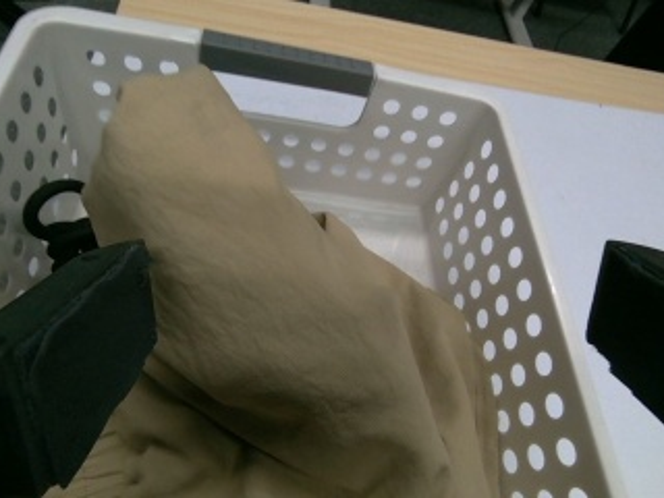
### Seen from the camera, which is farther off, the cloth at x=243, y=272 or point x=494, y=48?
point x=494, y=48

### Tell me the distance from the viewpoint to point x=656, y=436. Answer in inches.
9.2

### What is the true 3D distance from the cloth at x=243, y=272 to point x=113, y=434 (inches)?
3.2

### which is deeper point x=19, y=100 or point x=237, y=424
point x=19, y=100

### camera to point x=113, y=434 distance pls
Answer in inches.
5.5

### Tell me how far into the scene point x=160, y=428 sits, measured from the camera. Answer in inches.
5.0

